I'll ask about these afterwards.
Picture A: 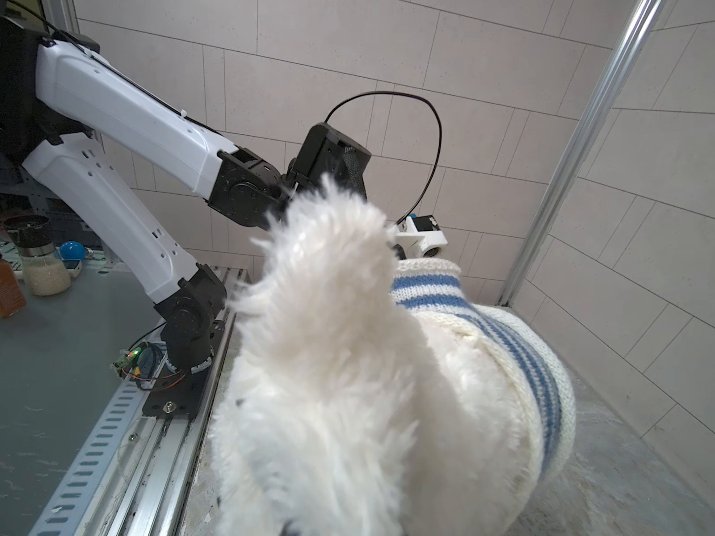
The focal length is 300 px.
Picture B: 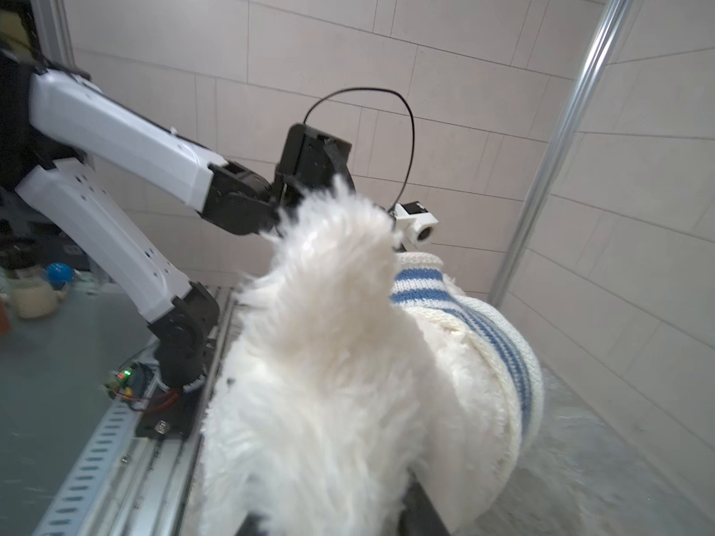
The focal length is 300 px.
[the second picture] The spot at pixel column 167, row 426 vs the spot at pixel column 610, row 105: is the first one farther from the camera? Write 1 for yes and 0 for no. 0
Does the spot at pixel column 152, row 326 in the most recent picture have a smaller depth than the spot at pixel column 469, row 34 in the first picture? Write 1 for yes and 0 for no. 1
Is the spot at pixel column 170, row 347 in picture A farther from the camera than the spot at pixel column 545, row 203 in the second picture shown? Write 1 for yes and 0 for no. 0
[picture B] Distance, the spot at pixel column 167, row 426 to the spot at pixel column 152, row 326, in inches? 5.2
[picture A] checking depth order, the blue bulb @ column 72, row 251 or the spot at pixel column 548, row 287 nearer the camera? blue bulb @ column 72, row 251
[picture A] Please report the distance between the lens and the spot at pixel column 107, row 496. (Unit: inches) 11.6
